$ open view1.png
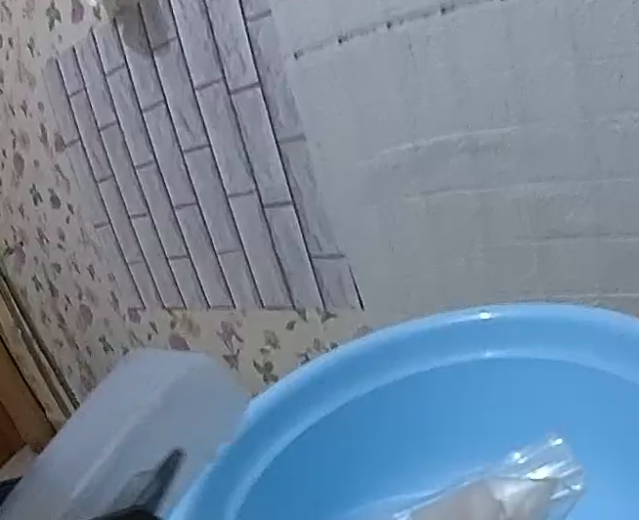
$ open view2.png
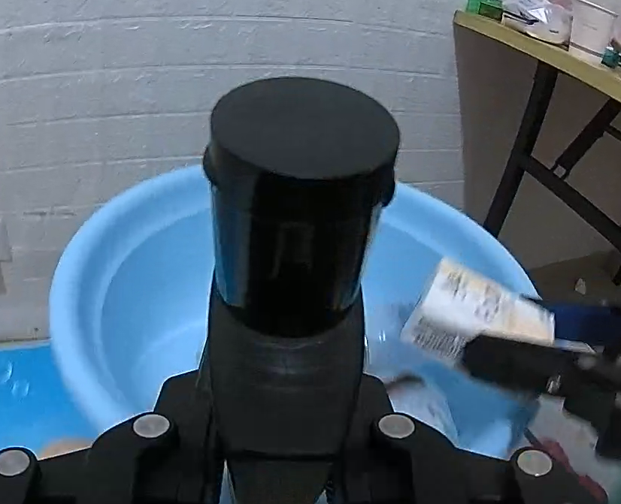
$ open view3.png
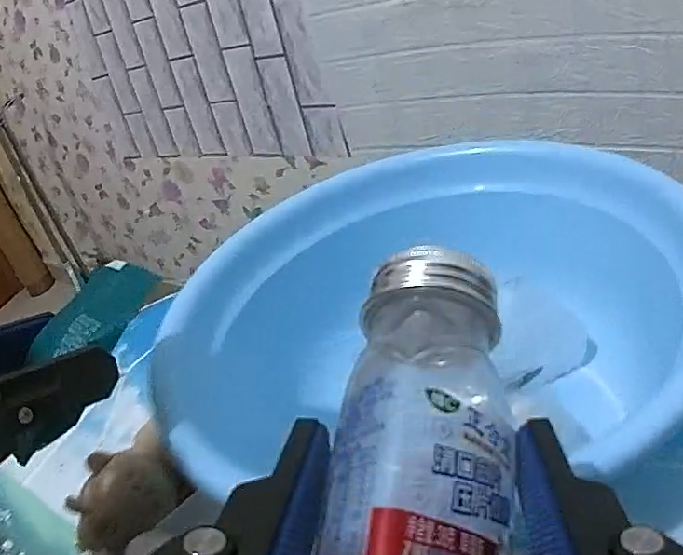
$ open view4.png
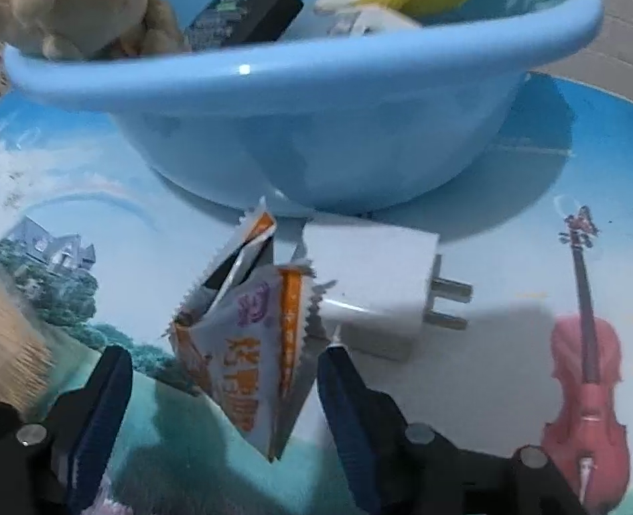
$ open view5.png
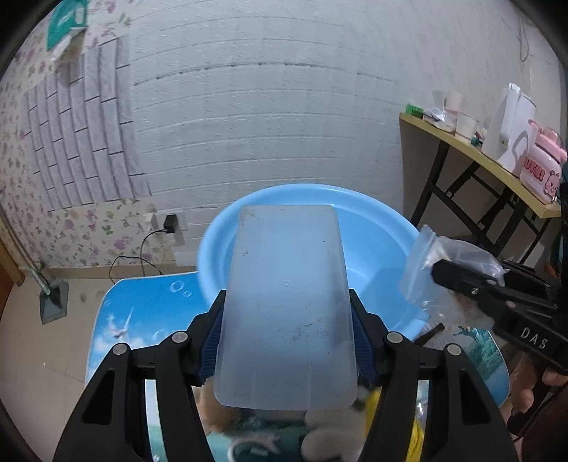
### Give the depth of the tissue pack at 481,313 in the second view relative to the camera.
roughly 170 mm

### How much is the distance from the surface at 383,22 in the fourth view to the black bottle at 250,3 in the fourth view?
roughly 106 mm

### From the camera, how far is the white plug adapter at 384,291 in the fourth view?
roughly 122 mm

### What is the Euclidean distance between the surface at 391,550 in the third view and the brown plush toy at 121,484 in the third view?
roughly 216 mm

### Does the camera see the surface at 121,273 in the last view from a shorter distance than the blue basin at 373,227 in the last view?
nope

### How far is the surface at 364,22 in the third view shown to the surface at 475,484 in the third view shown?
roughly 765 mm

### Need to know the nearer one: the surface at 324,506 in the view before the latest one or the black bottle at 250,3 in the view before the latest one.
the surface at 324,506 in the view before the latest one

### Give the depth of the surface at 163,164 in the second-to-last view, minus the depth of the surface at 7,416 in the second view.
-79 mm

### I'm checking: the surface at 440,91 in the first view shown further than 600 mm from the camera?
yep

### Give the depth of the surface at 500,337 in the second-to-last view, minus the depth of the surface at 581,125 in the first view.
-494 mm

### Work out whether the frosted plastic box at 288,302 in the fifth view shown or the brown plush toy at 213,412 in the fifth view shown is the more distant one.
the brown plush toy

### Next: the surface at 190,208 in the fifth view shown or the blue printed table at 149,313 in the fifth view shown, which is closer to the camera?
the blue printed table at 149,313 in the fifth view shown

